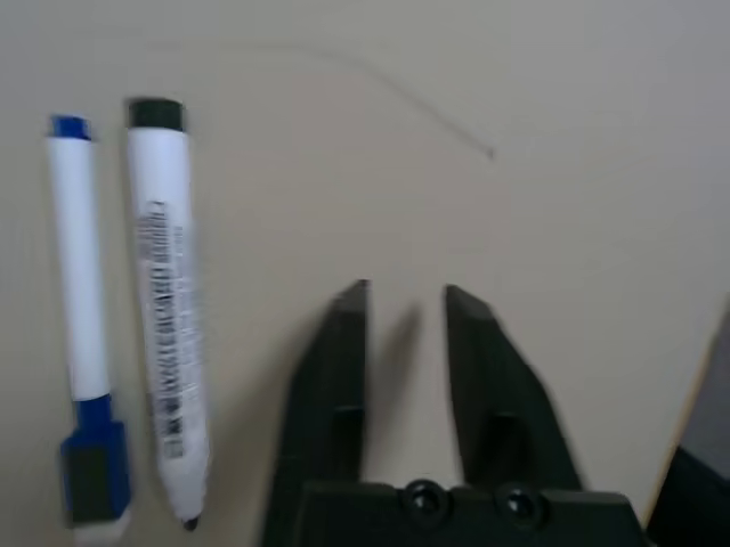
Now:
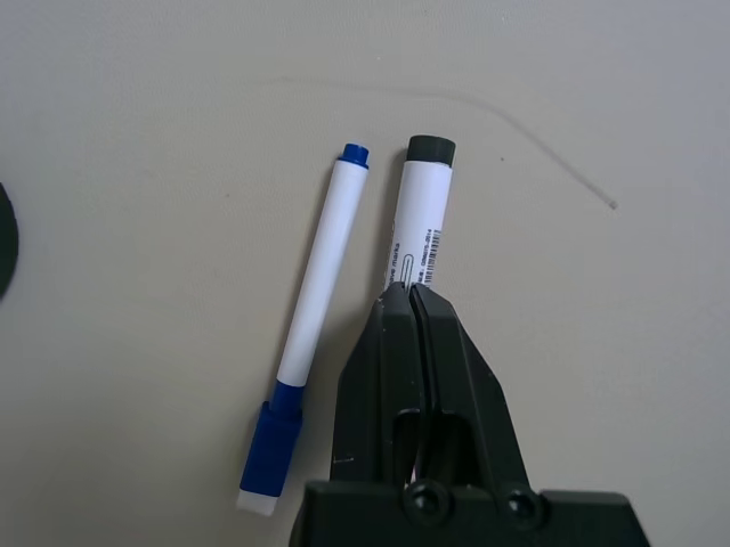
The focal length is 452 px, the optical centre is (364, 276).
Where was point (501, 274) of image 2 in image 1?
[355, 233]
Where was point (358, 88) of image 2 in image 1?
[160, 39]
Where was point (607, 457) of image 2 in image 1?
hidden
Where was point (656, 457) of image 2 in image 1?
hidden
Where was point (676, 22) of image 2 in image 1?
out of view
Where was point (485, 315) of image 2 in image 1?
[343, 280]
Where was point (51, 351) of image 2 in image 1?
out of view
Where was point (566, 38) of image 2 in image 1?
out of view
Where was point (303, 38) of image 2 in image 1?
out of view
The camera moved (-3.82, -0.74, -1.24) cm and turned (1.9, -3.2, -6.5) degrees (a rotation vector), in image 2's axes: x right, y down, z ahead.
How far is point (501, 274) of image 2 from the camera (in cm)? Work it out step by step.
Match in image 1: (355, 233)
Lens distortion: small
With the camera's turn undone = (355, 233) rotated by (-1.9, 3.2, 6.5) degrees = (384, 249)
Parallax in x = 384 - 501 = -117 px
Pixels from centre = 384 - 364 = 20 px
Depth = (focal length * move right - pixels from centre * move ahead) / parallax = (452 * (-3.82) - 20 * (-1.24)) / (-117) = (-1726.64 - (-24.8)) / (-117) = -1701.84 / (-117) = 14.5 cm
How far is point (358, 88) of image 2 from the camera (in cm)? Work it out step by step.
Match in image 1: (160, 39)
Lens distortion: small
With the camera's turn undone = (160, 39) rotated by (-1.9, 3.2, 6.5) degrees = (219, 43)
Parallax in x = 219 - 358 = -139 px
Pixels from centre = 219 - 364 = -145 px
Depth = (focal length * move right - pixels from centre * move ahead) / parallax = (452 * (-3.82) - (-145) * (-1.24)) / (-139) = (-1726.64 - 179.8) / (-139) = -1906.44 / (-139) = 13.7 cm
